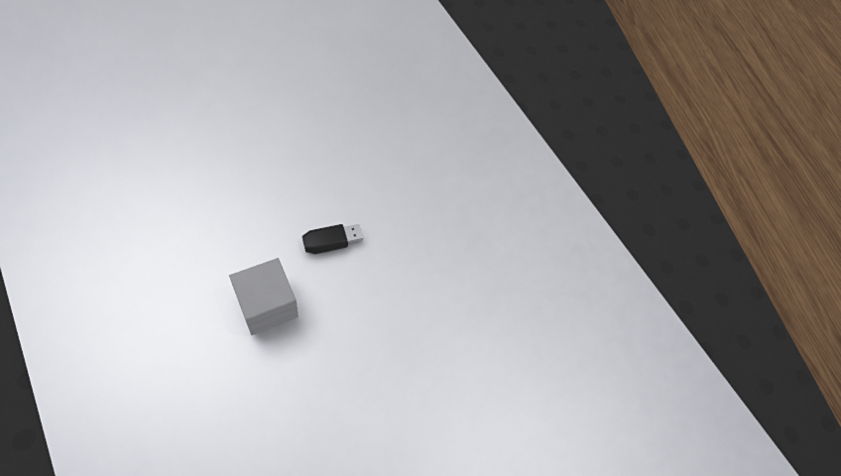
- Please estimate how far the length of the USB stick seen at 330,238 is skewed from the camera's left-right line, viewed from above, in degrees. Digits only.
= 18
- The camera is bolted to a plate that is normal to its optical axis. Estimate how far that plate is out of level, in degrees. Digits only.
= 29
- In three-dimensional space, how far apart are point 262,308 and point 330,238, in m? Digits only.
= 0.076
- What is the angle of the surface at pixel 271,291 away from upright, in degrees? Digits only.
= 90
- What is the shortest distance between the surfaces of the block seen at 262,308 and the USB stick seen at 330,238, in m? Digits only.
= 0.024
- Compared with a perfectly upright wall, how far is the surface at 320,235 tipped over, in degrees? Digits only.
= 89
